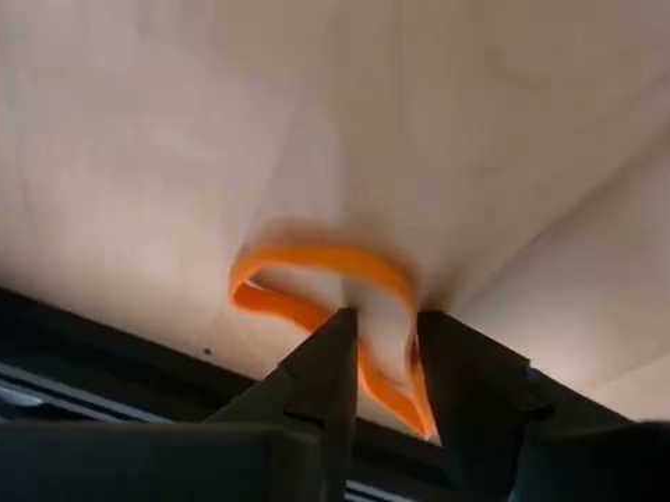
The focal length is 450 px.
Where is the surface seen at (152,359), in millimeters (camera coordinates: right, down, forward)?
(-51, 31, 130)

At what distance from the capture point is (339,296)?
0.322ft

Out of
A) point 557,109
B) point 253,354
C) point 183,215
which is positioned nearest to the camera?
point 557,109

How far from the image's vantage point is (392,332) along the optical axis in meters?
0.104

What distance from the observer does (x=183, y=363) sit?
0.132m

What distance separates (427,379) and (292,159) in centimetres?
5.9

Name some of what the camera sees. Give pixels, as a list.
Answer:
- thin orange rubber band (324, 285)

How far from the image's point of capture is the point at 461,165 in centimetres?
6.5

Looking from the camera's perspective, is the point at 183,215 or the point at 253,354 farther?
the point at 253,354

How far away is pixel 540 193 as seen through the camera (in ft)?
0.216

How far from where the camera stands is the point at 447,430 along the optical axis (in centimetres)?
9.4

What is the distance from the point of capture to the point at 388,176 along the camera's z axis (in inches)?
2.76

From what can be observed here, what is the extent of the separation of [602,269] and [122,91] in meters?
0.082

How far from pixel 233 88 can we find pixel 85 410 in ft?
0.350

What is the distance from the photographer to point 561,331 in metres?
0.089

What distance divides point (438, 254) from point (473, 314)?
0.019m

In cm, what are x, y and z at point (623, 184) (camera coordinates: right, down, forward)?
(4.1, -0.9, 6.2)

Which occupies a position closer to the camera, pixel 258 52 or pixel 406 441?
pixel 258 52
